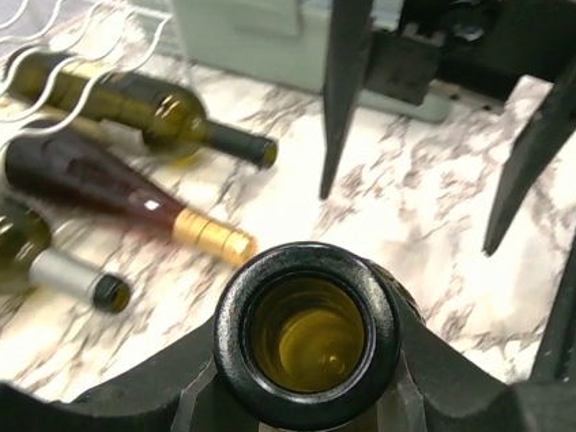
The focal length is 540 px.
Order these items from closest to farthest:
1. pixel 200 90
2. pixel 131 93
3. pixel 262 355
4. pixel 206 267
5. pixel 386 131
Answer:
pixel 262 355 < pixel 206 267 < pixel 131 93 < pixel 386 131 < pixel 200 90

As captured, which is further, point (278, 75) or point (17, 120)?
point (278, 75)

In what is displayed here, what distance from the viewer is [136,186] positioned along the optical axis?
45.9 cm

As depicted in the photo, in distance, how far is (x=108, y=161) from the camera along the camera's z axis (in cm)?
47.1

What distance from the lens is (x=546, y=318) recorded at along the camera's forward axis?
1.280 feet

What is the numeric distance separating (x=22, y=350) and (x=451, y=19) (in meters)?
0.375

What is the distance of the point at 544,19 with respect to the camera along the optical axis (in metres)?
0.231

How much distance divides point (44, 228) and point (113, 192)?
0.192 ft

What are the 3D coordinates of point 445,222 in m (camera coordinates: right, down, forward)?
(0.142, 0.006, 0.468)

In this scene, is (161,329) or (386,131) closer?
(161,329)

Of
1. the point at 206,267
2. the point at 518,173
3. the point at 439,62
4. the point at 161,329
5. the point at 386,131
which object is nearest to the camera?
the point at 518,173

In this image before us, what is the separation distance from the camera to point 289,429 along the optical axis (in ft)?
0.276

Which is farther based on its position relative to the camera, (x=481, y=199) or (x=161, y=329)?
(x=481, y=199)

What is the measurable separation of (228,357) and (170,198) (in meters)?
0.379

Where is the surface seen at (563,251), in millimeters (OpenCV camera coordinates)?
(235, 30, 433)

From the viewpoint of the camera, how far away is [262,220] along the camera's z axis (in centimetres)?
48.9

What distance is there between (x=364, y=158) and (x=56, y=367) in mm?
326

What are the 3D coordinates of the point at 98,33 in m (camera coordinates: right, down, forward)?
(-0.257, -0.249, 0.762)

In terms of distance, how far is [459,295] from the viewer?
0.413m

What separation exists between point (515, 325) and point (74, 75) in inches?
17.93

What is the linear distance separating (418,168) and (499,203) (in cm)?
25.3

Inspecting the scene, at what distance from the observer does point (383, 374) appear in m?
0.081

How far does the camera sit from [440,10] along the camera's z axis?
0.259m
